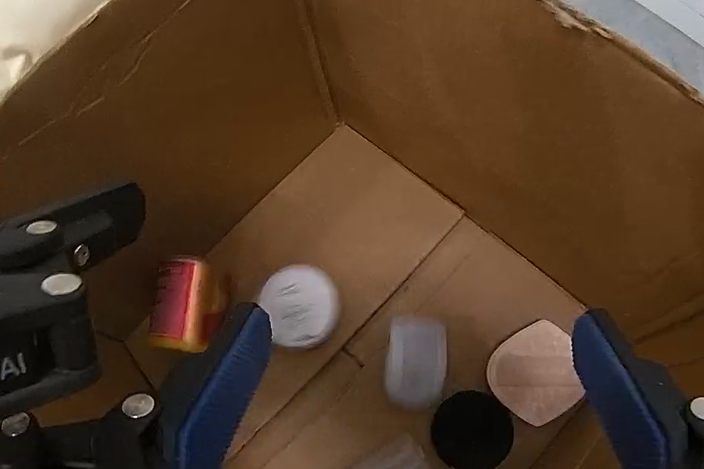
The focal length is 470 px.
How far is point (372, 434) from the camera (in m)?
0.278
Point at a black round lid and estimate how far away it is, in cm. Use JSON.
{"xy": [472, 430], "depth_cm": 27.1}
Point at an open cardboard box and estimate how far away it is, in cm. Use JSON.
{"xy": [491, 73], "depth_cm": 20.5}
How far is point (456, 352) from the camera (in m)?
0.300
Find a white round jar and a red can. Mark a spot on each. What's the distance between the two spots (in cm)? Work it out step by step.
White round jar: pixel (300, 305), depth ≈ 26.2 cm
Red can: pixel (185, 305), depth ≈ 26.3 cm
Gap in the image plane ≈ 7.9 cm
Depth gap = 26.3 - 26.2 = 0.1 cm
Total distance = √(gap in the image plane² + depth gap²) = √(7.9² + 0.1²) = 7.9 cm
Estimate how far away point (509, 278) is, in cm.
32.1
